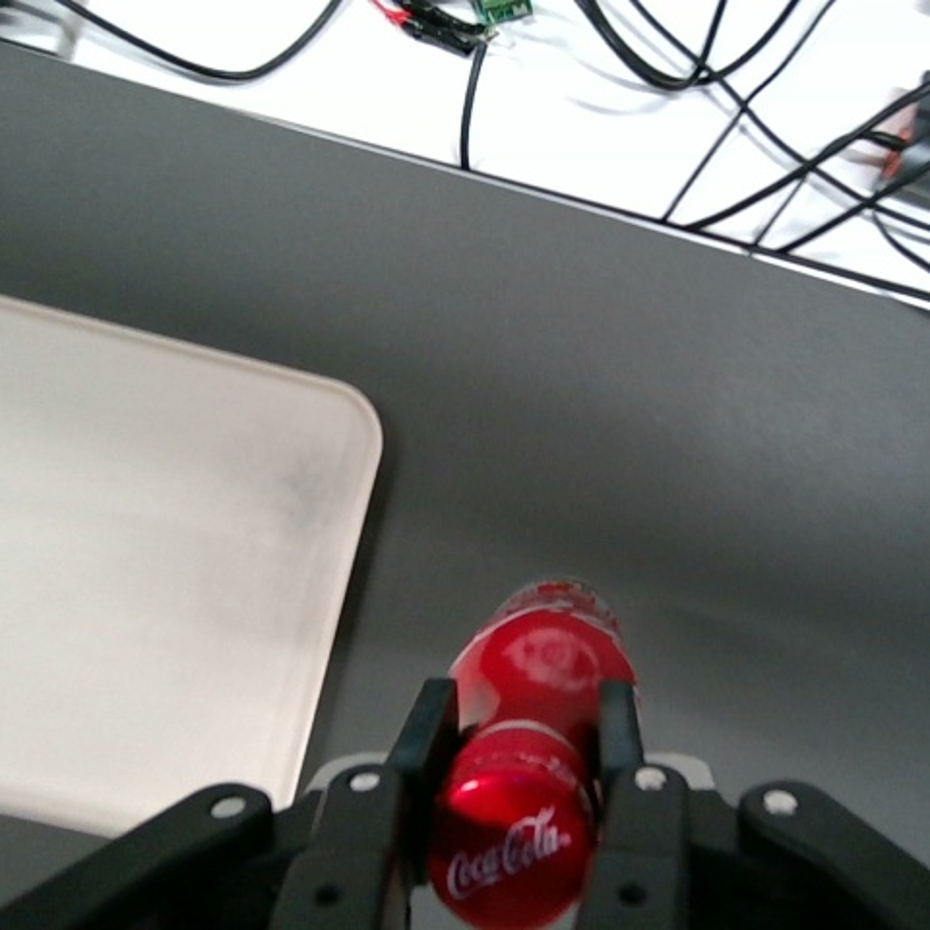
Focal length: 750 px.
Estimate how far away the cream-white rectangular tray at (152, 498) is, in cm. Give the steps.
True size ≈ 27.1 cm
Edges: (44, 820), (164, 340)
Size in pixels = √((164 − 44)² + (820 − 340)²) = 495 px
Depth = focal length × true size / size in pixels = 750 × 27.1 / 495 = 41.1 cm
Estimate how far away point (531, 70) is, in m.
0.434
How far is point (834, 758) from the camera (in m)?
0.427
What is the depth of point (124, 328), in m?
0.413
